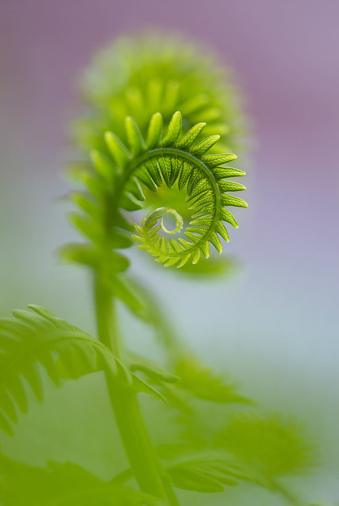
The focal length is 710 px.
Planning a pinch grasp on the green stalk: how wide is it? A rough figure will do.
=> 6 millimetres
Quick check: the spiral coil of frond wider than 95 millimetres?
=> nope
